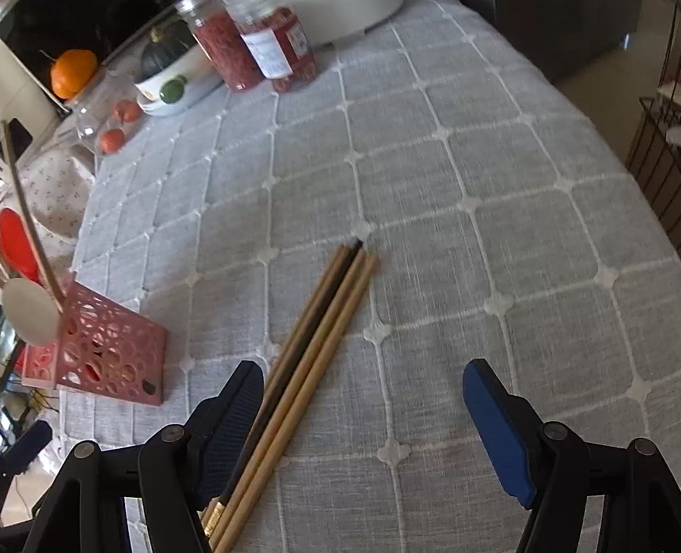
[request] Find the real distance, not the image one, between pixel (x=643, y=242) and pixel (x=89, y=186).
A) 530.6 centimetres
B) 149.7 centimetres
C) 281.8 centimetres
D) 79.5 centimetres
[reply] D
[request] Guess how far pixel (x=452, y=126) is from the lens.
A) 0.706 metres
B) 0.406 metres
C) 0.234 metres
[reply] C
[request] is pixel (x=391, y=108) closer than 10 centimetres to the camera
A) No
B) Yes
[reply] A
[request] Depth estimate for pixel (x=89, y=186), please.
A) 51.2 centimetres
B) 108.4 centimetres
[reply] A
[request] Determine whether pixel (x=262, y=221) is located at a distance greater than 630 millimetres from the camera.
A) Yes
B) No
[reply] B
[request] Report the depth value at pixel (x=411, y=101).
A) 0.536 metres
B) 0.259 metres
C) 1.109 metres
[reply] B
